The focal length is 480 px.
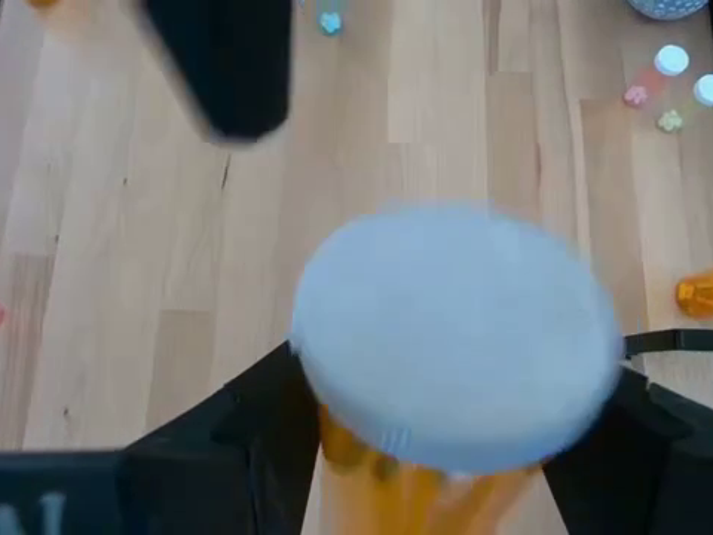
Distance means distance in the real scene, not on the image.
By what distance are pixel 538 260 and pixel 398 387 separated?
3.3 centimetres

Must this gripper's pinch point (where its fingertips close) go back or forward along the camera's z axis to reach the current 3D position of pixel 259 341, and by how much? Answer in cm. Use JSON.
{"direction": "forward", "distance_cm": 29.7}

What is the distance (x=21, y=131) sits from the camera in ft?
1.460

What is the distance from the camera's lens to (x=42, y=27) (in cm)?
46.8

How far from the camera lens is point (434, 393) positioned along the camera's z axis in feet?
0.238

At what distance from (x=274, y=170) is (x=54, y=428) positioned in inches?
10.92

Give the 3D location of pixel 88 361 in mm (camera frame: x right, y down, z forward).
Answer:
(-219, 77, 400)

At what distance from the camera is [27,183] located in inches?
17.08

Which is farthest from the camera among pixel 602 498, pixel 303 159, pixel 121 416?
pixel 303 159

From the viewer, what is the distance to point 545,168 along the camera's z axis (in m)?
0.442

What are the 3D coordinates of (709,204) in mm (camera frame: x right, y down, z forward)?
(332, -59, 435)

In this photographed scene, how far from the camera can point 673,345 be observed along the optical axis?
0.775 ft

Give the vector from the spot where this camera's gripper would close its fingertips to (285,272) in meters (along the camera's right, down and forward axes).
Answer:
(-0.075, -0.014, 0.310)

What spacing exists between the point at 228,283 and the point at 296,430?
1.157 ft

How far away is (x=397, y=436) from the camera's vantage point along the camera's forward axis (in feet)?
0.230

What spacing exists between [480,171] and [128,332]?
337mm

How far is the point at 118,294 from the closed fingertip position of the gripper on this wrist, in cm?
37.3

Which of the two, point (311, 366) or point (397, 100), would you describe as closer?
point (311, 366)

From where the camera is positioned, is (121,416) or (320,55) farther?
(320,55)

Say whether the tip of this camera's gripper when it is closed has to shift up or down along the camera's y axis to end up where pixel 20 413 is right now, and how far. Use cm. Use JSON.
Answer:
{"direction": "down", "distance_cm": 9.9}

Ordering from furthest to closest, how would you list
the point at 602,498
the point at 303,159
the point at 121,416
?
the point at 303,159
the point at 121,416
the point at 602,498

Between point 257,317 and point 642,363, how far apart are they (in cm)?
28.5

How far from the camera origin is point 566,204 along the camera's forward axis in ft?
1.426

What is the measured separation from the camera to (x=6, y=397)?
39.5 cm

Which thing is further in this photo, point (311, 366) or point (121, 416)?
point (121, 416)

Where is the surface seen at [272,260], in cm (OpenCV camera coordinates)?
(-7.2, -0.6, 42.0)

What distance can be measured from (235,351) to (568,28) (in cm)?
44.8
